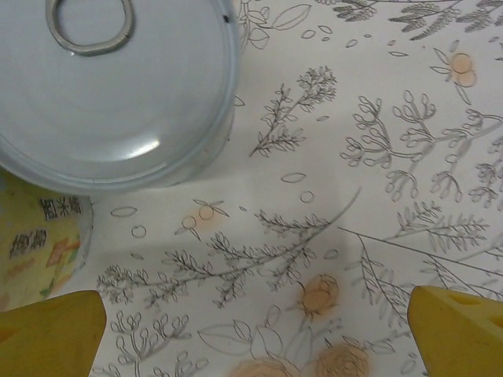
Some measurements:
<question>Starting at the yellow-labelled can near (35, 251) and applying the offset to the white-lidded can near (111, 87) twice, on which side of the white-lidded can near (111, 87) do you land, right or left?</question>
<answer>right</answer>
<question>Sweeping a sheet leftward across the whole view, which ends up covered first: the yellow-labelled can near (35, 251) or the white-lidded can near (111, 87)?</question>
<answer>the white-lidded can</answer>
